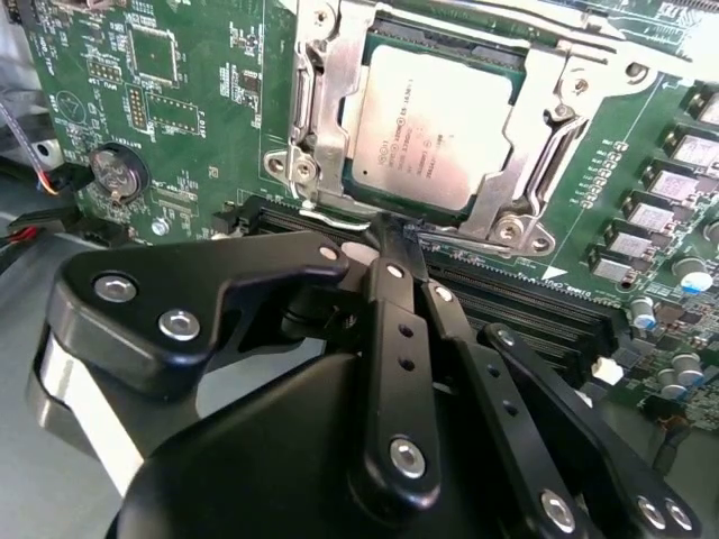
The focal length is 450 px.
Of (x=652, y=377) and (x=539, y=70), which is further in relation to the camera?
(x=652, y=377)

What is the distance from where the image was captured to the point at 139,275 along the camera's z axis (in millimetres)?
78

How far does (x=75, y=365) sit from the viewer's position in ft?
0.233

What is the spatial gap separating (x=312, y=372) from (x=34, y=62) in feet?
0.536

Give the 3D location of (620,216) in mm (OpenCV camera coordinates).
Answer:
(80, -15, 134)

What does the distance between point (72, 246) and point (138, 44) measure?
10.4 centimetres

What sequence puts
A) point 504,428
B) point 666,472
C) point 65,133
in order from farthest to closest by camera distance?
point 65,133 → point 666,472 → point 504,428

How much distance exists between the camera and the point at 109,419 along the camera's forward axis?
65mm

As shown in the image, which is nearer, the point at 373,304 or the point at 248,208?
the point at 373,304

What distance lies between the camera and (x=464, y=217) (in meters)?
0.144

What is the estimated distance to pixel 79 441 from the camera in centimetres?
7.8

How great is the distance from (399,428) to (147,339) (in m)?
0.040

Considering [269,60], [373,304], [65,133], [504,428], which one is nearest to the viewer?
[504,428]

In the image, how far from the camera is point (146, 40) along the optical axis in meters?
0.142

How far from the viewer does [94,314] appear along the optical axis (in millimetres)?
67

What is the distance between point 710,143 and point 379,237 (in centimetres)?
8.8

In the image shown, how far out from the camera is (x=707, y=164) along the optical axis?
0.371ft

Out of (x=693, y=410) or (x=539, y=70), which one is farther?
(x=693, y=410)

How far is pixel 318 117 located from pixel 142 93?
68 mm

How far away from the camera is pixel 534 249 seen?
0.147 metres

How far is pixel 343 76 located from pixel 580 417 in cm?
10.5

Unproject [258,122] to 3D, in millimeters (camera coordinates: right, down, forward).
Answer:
(-33, -48, 149)

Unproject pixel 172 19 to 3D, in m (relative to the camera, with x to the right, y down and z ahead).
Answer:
(-0.057, -0.076, 0.135)
